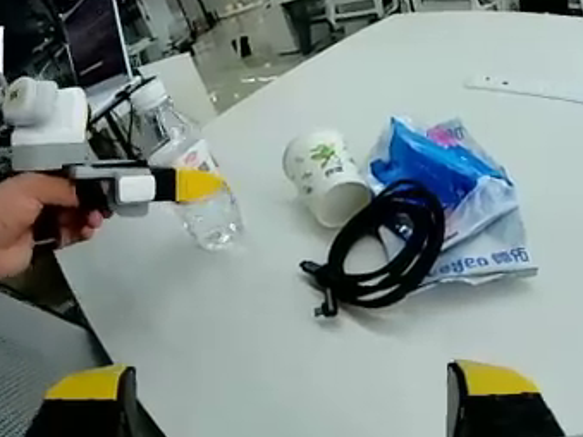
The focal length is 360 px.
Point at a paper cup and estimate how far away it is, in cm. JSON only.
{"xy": [327, 174], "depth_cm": 31.0}
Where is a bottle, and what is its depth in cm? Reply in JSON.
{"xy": [212, 214], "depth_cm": 31.8}
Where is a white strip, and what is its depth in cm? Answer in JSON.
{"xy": [568, 97], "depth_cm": 37.2}
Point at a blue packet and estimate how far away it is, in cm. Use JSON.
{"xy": [444, 179], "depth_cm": 27.6}
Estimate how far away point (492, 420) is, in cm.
7.0
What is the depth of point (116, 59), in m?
0.640
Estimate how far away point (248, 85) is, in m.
3.628
